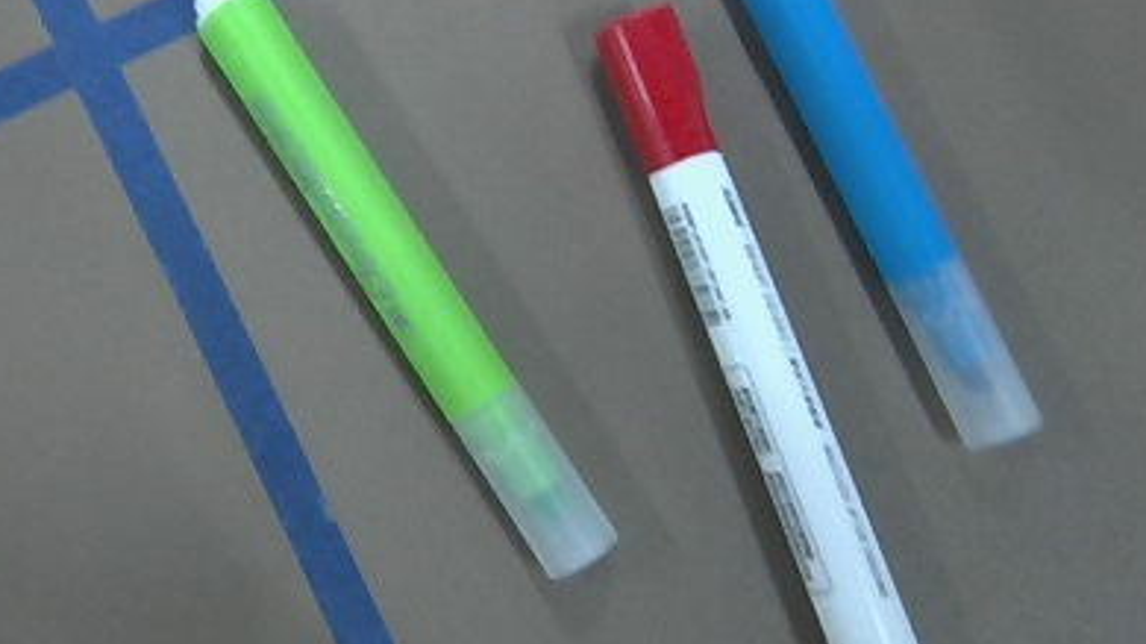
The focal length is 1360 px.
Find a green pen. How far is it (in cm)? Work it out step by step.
Position in the image: (545, 498)
Opposite edges: (367, 294), (431, 252)
Size in pixels = √((431 − 367)² + (294 − 252)²) = 77 px
Physical size ≈ 1.5 cm
Distance = focal length × physical size / size in pixels = 1360 × 1.5 / 77 = 26.5 cm
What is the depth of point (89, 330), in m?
0.272
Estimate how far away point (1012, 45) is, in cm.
28.2
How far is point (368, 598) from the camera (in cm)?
26.5
